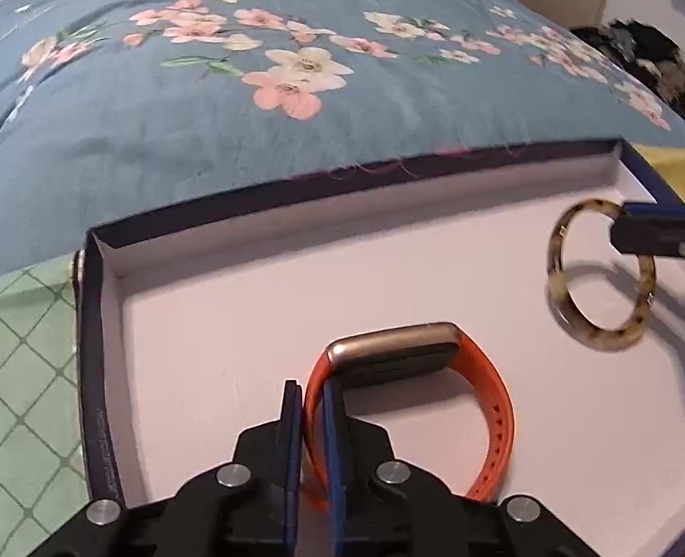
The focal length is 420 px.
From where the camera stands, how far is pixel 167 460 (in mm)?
120

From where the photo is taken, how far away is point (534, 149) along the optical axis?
19.9 centimetres

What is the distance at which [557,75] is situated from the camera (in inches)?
21.68

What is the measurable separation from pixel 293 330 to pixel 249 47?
0.392 meters

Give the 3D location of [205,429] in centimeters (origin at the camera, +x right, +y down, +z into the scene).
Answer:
(-4.5, 5.0, 12.9)

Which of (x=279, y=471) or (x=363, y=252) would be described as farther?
(x=363, y=252)

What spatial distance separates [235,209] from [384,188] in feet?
0.211

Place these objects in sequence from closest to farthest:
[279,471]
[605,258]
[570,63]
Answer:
[279,471] → [605,258] → [570,63]

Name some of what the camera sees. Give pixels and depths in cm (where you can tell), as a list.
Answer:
- orange-strapped watch [494, 411]: 13.4 cm
- bangle [572, 322]
- white-lined box [195, 322]: 15.2 cm
- blue floral cover [236, 82]: 35.7 cm

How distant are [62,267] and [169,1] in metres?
0.584

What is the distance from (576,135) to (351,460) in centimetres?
47.8

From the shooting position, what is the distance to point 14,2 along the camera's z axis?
801 millimetres

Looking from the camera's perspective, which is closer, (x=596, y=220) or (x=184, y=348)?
(x=184, y=348)

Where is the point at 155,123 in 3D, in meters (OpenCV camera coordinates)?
(-0.157, -0.133, 0.319)

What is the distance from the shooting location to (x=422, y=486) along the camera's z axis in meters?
0.075

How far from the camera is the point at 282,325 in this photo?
0.155 m

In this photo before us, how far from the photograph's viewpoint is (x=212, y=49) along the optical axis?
0.394 m

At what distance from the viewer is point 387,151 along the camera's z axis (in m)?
0.363
